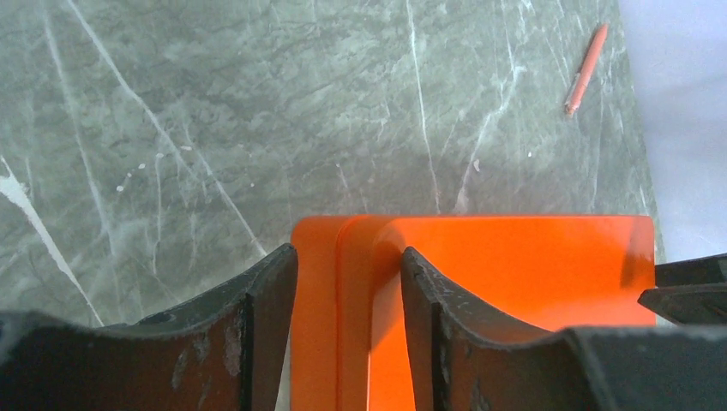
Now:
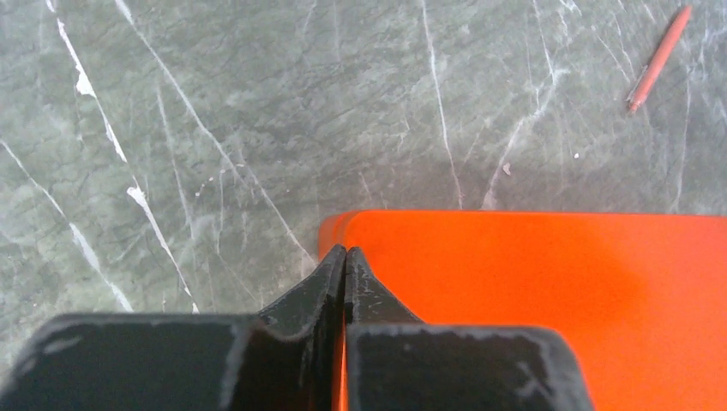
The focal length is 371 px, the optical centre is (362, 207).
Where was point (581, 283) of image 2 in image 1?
[564, 286]
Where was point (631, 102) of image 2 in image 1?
[569, 106]
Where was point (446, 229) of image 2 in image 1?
[465, 237]
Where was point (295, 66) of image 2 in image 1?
[261, 18]
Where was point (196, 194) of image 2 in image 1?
[118, 189]
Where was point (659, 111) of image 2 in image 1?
[584, 117]
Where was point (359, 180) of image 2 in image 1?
[337, 173]
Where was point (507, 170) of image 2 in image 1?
[476, 167]
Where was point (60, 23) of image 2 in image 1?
out of view
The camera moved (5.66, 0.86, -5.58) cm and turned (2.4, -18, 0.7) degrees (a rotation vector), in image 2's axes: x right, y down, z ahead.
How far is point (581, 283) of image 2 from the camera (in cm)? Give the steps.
In image 1: (564, 286)
Lens distortion: small
With the camera's turn undone = (564, 286) rotated by (-2.4, 18, -0.7) degrees = (759, 323)
Disparity in x = 759 − 581 = 178 px
Pixels from centre = 759 − 362 = 397 px
Depth = (focal length × move right − pixels from centre × move ahead) ÷ disparity = (371 × 5.66 − 397 × (-5.58)) ÷ 178 = (2099.86 − (-2215.26)) ÷ 178 = 4315.12 ÷ 178 = 24.2 cm
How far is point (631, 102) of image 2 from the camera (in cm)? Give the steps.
In image 1: (569, 106)
Lens distortion: small
With the camera's turn undone = (569, 106) rotated by (-2.4, 18, -0.7) degrees = (756, 93)
Disparity in x = 756 − 631 = 125 px
Pixels from centre = 756 − 362 = 394 px
Depth = (focal length × move right − pixels from centre × move ahead) ÷ disparity = (371 × 5.66 − 394 × (-5.58)) ÷ 125 = (2099.86 − (-2198.52)) ÷ 125 = 4298.38 ÷ 125 = 34.4 cm
